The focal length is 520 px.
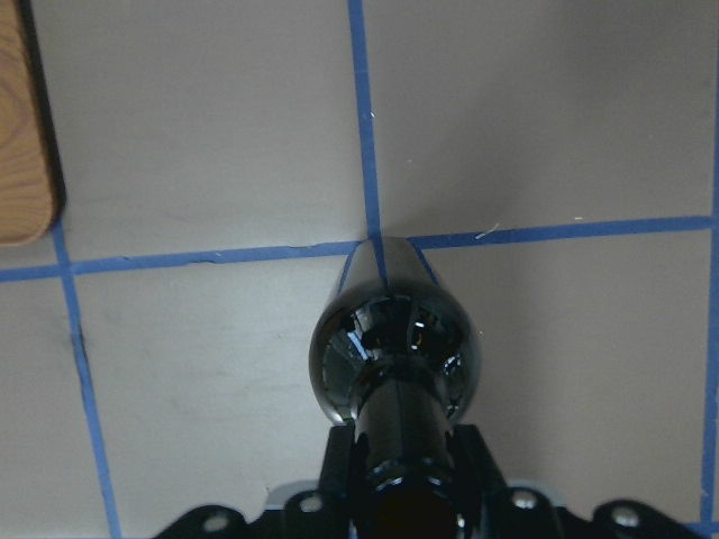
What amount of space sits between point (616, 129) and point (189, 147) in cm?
30.1

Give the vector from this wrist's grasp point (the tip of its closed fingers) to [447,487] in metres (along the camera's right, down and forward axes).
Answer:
(0.008, -0.007, -0.039)

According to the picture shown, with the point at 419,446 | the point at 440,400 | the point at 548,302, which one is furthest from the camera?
the point at 548,302

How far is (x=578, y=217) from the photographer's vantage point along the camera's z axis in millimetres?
368

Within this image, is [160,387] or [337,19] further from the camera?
[160,387]

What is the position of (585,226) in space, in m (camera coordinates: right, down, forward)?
(0.157, -0.030, 0.368)

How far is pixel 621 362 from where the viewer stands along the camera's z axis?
15.13 inches

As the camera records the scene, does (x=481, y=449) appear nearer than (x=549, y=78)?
Yes

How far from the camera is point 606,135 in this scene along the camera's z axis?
1.169 ft

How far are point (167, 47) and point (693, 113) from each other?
36.5 cm

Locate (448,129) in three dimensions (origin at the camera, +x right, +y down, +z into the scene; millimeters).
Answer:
(59, -97, 363)

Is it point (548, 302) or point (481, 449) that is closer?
point (481, 449)

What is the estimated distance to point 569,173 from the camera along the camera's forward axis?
0.363m

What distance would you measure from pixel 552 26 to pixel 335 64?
0.148 metres

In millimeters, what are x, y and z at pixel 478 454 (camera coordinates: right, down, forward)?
(30, 49, 138)

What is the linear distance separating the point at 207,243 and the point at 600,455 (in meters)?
0.341

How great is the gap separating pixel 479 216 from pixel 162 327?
256 mm

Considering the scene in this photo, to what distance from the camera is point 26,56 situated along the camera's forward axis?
1.215ft

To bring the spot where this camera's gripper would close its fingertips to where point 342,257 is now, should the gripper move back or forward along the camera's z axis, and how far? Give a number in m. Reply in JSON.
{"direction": "forward", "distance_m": 0.224}

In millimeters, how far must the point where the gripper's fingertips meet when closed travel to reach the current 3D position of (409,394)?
19

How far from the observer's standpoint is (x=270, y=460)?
0.419 meters

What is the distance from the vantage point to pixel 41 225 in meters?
0.391

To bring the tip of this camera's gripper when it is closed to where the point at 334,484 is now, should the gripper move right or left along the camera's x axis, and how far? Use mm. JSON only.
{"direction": "left", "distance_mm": 19}

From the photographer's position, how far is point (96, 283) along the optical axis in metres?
0.402

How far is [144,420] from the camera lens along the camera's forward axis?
16.56 inches

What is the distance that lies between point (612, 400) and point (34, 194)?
46.1 centimetres

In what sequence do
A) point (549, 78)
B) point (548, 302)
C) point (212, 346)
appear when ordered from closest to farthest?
point (549, 78), point (548, 302), point (212, 346)
